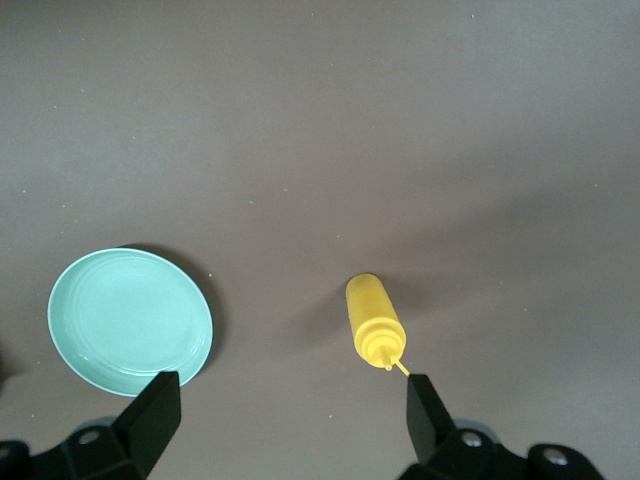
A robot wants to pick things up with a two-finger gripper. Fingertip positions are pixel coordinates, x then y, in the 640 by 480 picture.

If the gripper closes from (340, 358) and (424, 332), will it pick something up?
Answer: Yes

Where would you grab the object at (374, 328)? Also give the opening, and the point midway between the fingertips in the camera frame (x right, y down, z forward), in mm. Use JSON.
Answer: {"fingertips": [[337, 321], [423, 350]], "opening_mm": 85, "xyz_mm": [54, 86, 354]}

